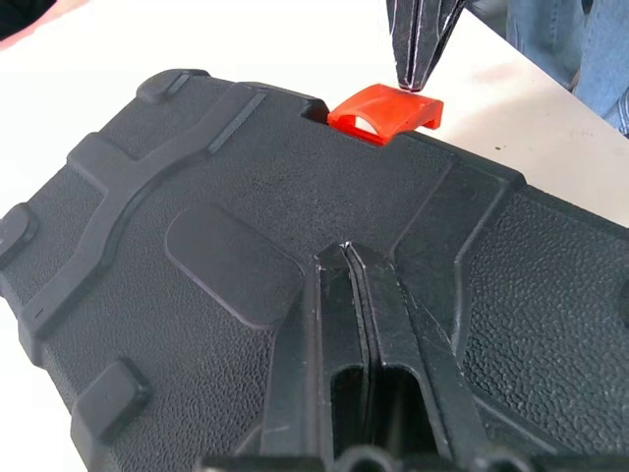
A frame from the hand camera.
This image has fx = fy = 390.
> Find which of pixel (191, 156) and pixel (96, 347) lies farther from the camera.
Pixel (191, 156)
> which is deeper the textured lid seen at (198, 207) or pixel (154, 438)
The textured lid seen at (198, 207)
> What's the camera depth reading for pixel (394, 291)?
About 76 mm
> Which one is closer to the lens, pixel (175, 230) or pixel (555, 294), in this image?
Pixel (555, 294)
